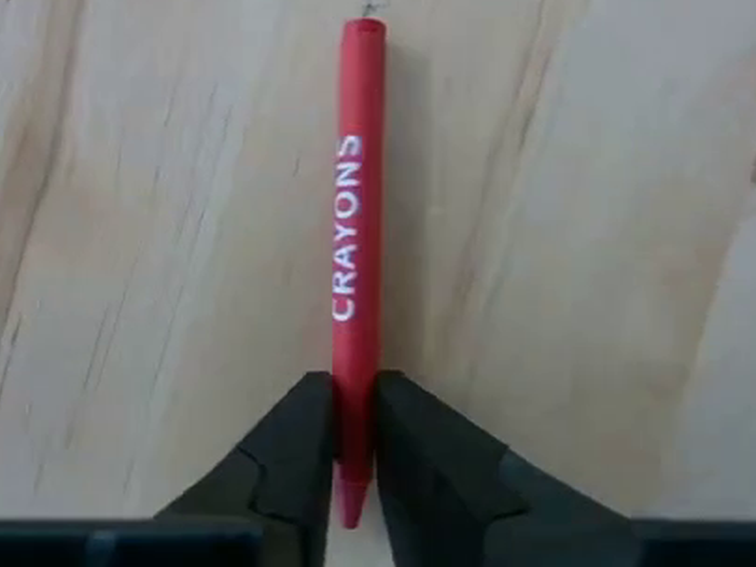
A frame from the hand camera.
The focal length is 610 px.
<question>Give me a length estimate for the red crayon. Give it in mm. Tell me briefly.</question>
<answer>Roughly 77 mm.</answer>
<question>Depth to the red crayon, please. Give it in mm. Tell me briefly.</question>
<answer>89 mm or so.</answer>
